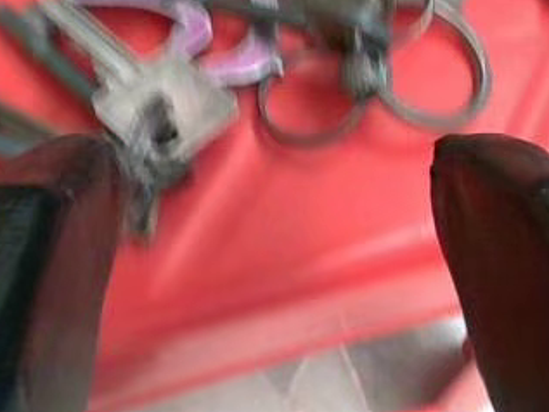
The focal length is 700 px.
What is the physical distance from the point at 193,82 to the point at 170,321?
1.79 inches

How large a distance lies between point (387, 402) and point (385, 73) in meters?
0.482

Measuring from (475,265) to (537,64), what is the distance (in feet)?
0.253

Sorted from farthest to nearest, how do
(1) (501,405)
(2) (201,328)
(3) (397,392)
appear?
(3) (397,392) → (2) (201,328) → (1) (501,405)

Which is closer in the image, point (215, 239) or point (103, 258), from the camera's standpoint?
point (103, 258)

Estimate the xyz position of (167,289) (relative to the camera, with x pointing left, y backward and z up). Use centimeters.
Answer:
(2.0, -12.9, -1.5)

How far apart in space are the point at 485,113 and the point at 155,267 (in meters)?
0.073

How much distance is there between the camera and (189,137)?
0.430ft

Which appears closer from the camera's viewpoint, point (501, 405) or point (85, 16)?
point (501, 405)

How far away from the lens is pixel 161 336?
12.8cm

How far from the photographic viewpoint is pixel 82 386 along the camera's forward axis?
0.078m

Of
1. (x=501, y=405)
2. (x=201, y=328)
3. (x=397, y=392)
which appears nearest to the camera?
(x=501, y=405)

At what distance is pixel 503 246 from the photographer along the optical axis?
79mm

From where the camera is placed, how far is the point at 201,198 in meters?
0.134

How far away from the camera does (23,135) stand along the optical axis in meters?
0.136

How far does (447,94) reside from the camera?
0.146 meters

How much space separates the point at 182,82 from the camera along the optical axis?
0.440 ft

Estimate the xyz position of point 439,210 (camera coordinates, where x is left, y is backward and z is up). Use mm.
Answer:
(-25, -107, -1)

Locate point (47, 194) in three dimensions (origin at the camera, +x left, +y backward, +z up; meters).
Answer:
(0.023, -0.070, 0.001)

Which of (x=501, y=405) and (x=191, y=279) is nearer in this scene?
(x=501, y=405)

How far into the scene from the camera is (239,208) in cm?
13.4

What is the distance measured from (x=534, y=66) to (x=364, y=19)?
0.129 feet
